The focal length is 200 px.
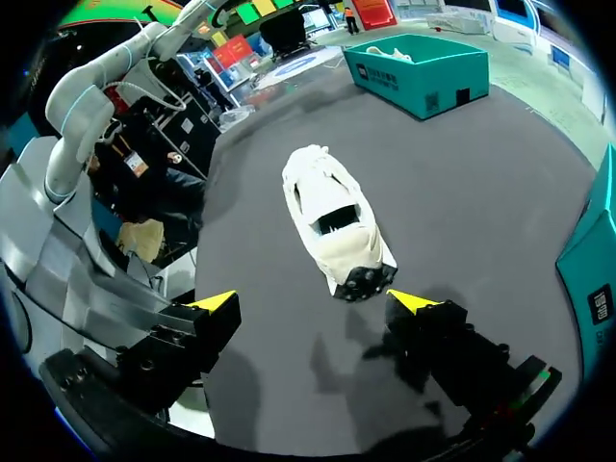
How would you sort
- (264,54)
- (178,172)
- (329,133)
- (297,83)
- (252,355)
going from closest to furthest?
(252,355) → (329,133) → (178,172) → (297,83) → (264,54)

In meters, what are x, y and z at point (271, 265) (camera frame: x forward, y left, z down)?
(0.335, 0.068, 0.074)

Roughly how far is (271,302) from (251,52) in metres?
7.739

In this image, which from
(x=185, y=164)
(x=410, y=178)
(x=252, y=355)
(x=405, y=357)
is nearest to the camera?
(x=405, y=357)

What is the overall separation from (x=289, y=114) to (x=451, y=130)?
0.533 m

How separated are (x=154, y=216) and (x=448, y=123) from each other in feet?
5.188

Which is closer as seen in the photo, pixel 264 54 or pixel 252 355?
pixel 252 355

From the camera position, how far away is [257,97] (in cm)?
374.2

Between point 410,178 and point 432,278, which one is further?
point 410,178

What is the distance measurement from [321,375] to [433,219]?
26.4cm

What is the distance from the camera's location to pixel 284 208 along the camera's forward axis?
0.397 m

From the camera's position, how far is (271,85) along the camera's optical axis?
12.791 feet

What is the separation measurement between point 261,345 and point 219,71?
7.410 meters

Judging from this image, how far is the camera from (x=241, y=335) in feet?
0.924

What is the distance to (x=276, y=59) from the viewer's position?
5124mm

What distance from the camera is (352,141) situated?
42.6 cm

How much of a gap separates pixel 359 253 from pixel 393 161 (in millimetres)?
244

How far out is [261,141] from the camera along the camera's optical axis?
1.997ft

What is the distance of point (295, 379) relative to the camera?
214 millimetres

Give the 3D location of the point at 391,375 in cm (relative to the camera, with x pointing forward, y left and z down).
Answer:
(17.6, -9.3, 18.2)

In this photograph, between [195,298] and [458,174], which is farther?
[195,298]

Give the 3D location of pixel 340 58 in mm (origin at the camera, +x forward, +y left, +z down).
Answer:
(3357, -603, -3537)

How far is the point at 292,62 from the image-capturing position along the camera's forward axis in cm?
457.6
